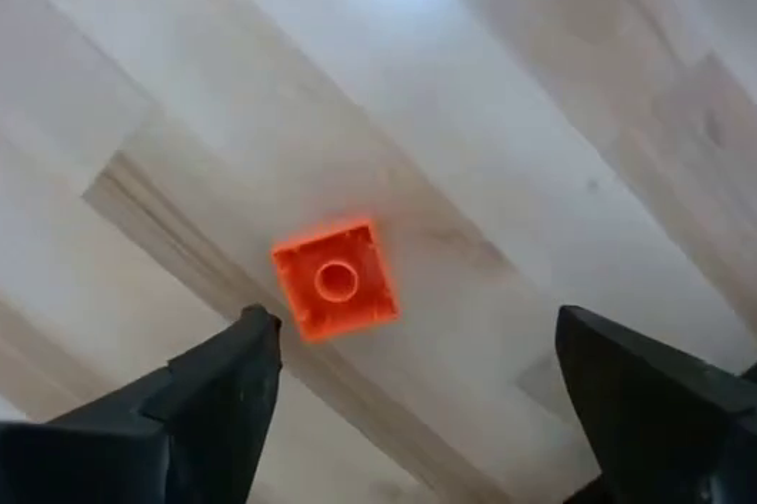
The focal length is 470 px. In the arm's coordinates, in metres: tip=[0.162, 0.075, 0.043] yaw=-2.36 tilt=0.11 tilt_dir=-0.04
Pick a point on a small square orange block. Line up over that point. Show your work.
Small square orange block: at (332, 269)
Going straight down, the gripper lands at: (420, 263)
Offset right in the image ≈ -0.030 m
Offset up in the image ≈ -0.002 m
Image right, in the arm's axes = (cos(yaw), sin(yaw)) = (cos(-2.36), sin(-2.36)) = (-0.710, -0.704)
Image up, in the arm's axes = (-sin(yaw), cos(yaw)) = (0.704, -0.710)
Move = offset right × image right + offset up × image up = -0.030 × (-0.710, -0.704) + (-0.002) × (0.704, -0.710) = (0.020, 0.023) m
Target = tip + move = (0.162, 0.075) + (0.020, 0.023) = (0.182, 0.098) m
Length of the move = √(0.020² + 0.023²) = 0.030 m
Lined up already (within 0.02 m)? 0.030 ≥ 0.02, so no
